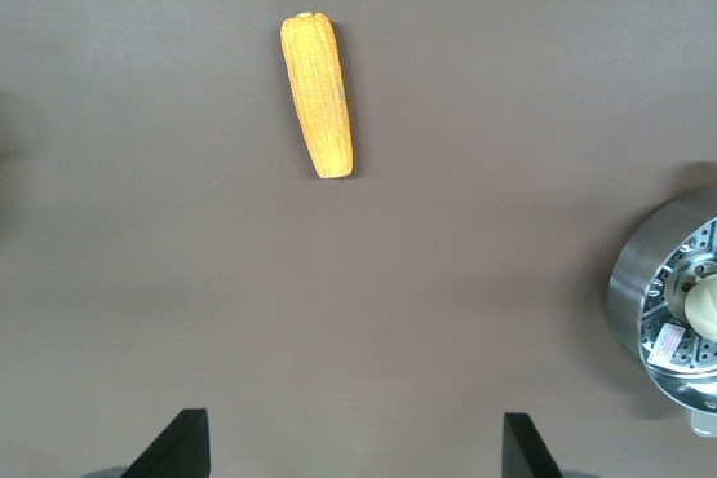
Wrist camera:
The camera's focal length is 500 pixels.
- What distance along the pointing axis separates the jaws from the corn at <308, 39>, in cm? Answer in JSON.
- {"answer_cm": 31.6}
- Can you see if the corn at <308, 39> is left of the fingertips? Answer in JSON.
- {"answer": true}
